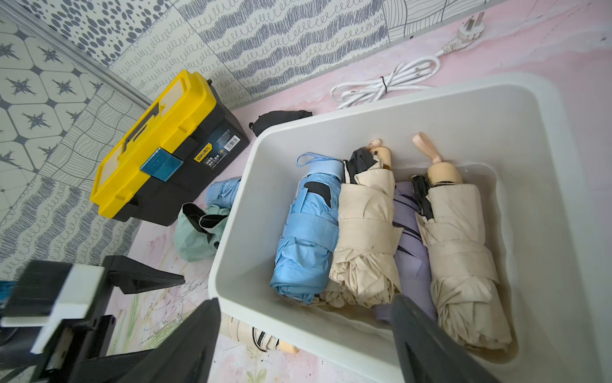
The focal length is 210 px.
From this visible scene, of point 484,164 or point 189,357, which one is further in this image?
point 484,164

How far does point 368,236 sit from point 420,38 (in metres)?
0.41

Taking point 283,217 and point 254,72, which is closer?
point 283,217

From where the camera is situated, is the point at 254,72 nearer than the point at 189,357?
No

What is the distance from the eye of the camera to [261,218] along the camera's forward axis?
11.53 inches

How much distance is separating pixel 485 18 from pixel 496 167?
30.3 cm

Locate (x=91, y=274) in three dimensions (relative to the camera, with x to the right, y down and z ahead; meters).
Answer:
(-0.180, 0.069, 0.182)

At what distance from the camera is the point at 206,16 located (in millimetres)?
491

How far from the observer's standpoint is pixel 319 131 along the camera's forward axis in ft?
0.86

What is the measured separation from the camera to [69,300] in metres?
0.16

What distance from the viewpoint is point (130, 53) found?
2.017ft

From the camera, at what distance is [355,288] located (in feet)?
0.67

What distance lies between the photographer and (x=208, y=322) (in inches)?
3.37

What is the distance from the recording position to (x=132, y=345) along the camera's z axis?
0.48 m

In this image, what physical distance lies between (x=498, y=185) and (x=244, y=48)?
579mm

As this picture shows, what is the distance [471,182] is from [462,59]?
230mm

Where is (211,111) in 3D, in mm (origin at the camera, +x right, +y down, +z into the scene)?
(-197, -150, 458)
